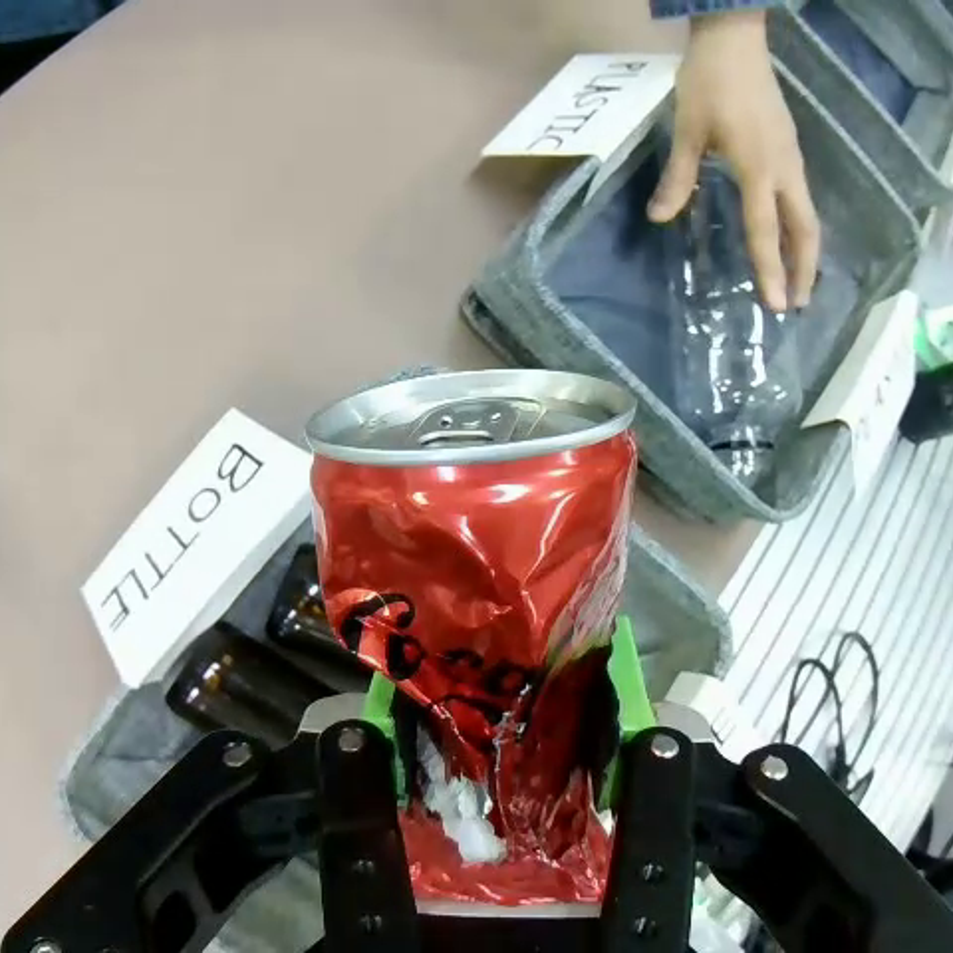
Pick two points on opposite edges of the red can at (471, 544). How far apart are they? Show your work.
True size ~ 7.4 cm
Edges: (471, 374), (471, 777)
Apparent size = 777 - 374 = 403 px
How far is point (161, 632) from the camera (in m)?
0.298
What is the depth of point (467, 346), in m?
0.435
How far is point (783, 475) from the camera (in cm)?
41.8
